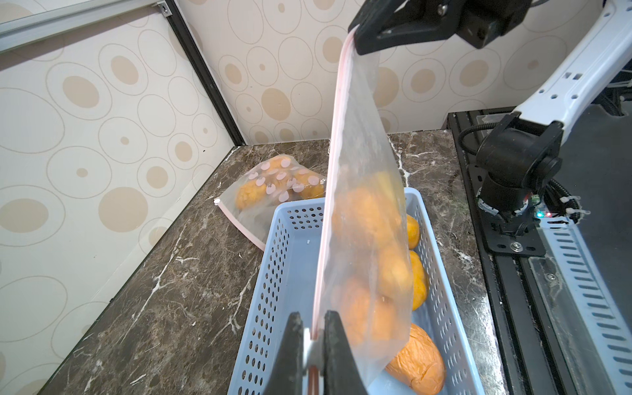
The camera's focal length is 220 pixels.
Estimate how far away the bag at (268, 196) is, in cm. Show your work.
Physical span ~ 20.1 cm
Edges: (236, 226), (303, 166)
Span in pixels = sqrt((303 - 236)**2 + (226 - 166)**2) = 90 px
Distance = focal length * physical span / span in pixels = 220 * 20.1 / 90 = 49.1 cm
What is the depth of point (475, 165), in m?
0.464
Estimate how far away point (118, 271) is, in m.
0.536
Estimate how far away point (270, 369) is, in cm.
31.8
